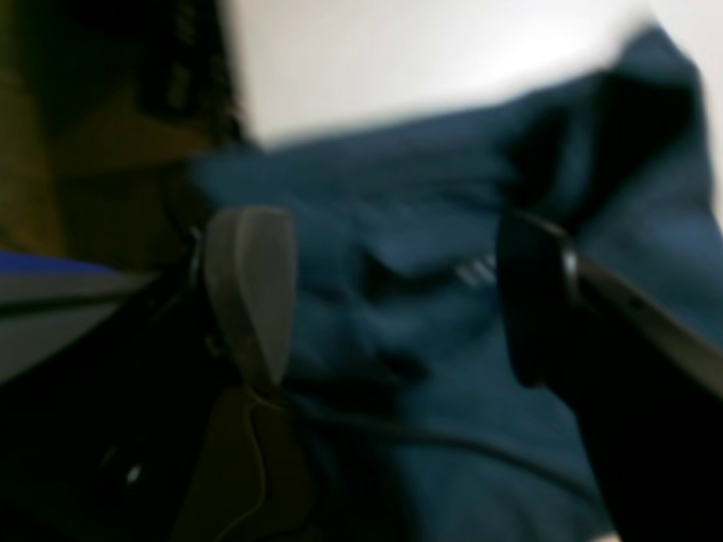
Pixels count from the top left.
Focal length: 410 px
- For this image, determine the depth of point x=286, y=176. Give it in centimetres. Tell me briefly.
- It's 17.3 centimeters away.
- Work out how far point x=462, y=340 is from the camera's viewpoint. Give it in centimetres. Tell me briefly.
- 18.0 centimeters or so.
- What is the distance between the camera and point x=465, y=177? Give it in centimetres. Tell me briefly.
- 18.6 centimeters or so.
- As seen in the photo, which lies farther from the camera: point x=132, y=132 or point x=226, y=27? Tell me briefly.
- Point x=132, y=132, it's more distant.
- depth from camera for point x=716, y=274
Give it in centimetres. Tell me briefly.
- Approximately 19.1 centimeters.
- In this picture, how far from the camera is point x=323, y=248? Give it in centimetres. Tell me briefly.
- Roughly 17.5 centimeters from the viewpoint.
